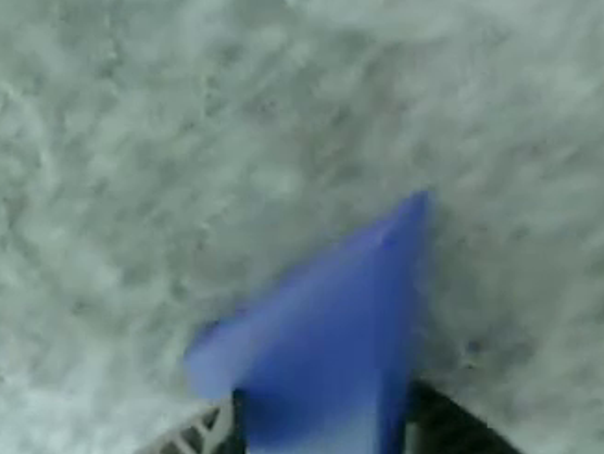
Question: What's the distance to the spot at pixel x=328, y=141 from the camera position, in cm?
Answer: The camera is 10.9 centimetres from the spot at pixel x=328, y=141.

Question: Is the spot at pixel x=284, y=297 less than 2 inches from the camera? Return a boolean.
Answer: False

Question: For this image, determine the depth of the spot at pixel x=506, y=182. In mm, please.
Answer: The camera is 107 millimetres from the spot at pixel x=506, y=182.

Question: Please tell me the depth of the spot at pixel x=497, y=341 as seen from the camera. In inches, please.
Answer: Its depth is about 4.5 inches.

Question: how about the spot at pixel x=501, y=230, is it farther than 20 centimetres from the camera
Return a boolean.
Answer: False

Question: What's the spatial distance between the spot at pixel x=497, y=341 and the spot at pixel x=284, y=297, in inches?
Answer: My estimate is 1.2 inches.

